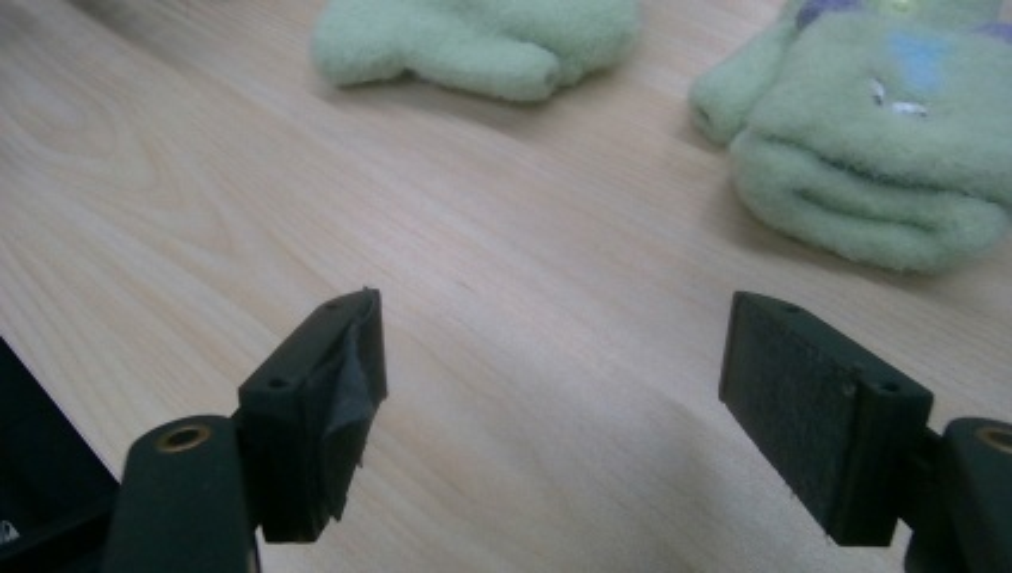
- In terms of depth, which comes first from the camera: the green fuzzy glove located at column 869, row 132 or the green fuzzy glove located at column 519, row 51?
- The green fuzzy glove located at column 869, row 132.
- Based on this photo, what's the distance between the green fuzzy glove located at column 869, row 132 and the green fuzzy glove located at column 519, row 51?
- 4.5 inches.
